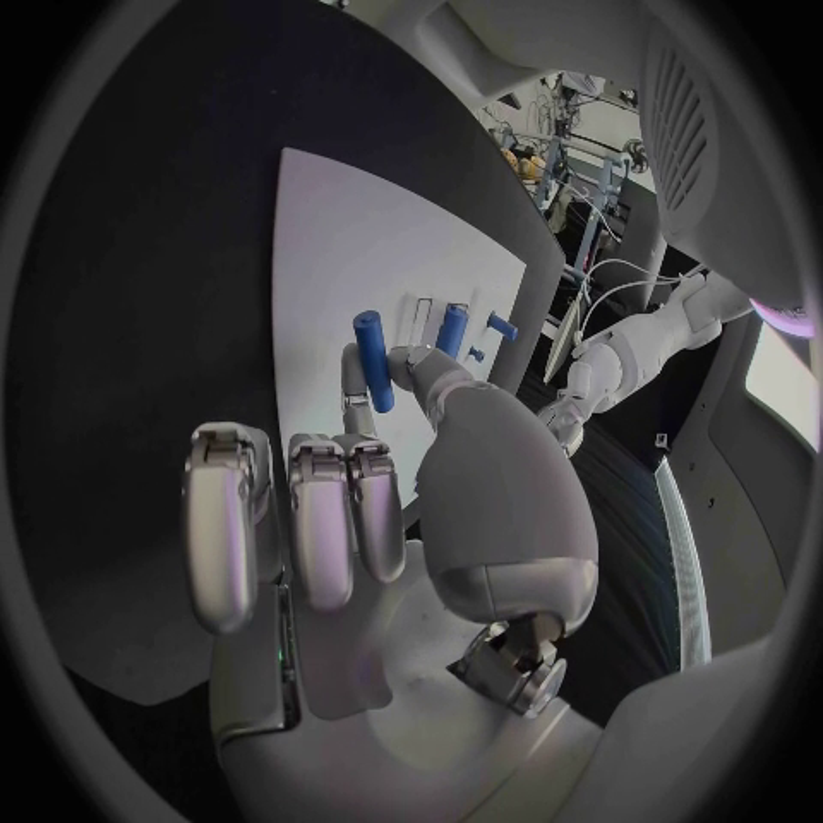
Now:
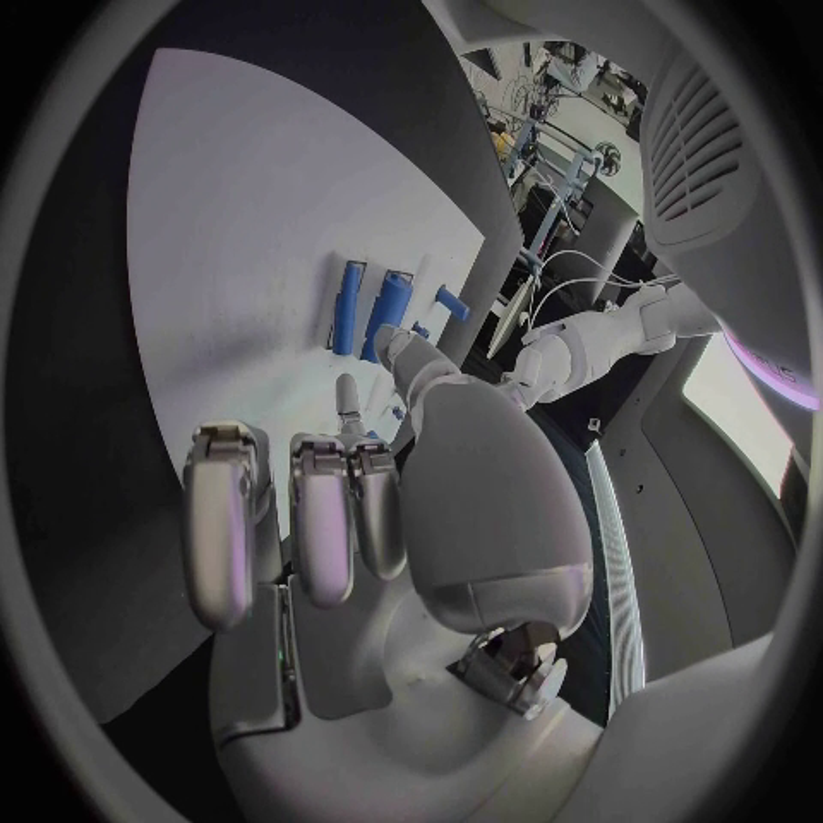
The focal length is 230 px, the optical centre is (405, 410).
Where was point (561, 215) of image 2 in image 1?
[600, 225]
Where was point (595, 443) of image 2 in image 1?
[664, 460]
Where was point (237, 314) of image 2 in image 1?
[340, 340]
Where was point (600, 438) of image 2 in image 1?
[669, 453]
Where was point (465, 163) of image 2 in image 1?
[498, 204]
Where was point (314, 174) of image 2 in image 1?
[389, 237]
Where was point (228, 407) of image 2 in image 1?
[328, 412]
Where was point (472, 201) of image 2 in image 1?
[509, 234]
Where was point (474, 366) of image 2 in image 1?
[529, 391]
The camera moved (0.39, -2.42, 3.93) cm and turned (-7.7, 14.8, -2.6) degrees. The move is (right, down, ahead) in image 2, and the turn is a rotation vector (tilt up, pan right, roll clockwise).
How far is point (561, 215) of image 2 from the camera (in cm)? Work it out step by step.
Same point in image 1: (600, 225)
Lens distortion: too large to triangulate
Estimated depth ≈ 101.3 cm
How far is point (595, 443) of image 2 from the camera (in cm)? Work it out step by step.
Same point in image 1: (664, 460)
Lens distortion: too large to triangulate
Estimated depth ≈ 232.1 cm
